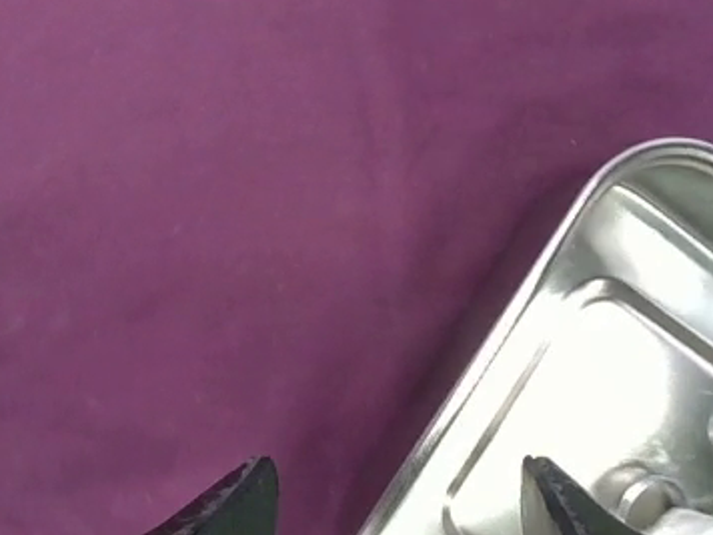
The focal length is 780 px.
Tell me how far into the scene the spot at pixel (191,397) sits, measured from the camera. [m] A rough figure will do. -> 0.21 m
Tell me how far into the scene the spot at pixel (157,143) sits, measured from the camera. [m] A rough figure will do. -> 0.20 m
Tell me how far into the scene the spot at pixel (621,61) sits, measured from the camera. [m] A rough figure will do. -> 0.22 m
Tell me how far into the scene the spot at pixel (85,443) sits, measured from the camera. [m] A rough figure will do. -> 0.21 m
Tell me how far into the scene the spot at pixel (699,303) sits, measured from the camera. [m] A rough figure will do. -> 0.23 m
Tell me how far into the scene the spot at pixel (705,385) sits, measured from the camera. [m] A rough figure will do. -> 0.24 m
